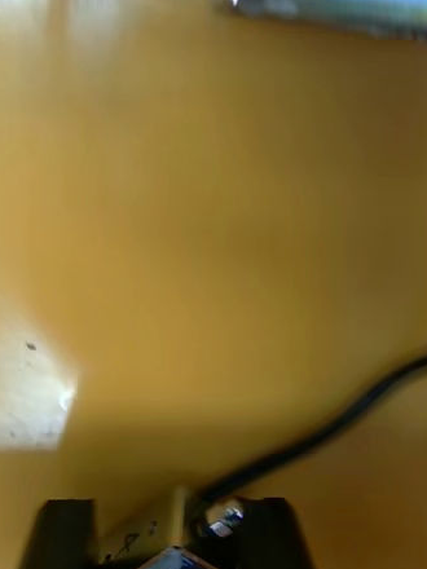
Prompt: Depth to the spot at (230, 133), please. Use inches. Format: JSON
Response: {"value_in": 2.9}

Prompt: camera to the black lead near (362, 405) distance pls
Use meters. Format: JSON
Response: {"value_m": 0.098}

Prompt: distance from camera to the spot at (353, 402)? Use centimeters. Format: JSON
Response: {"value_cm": 9.8}

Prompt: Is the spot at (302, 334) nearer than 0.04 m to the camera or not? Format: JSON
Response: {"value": false}

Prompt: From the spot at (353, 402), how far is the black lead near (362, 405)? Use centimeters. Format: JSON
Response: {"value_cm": 0.2}

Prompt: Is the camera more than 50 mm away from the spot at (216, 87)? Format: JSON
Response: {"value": true}

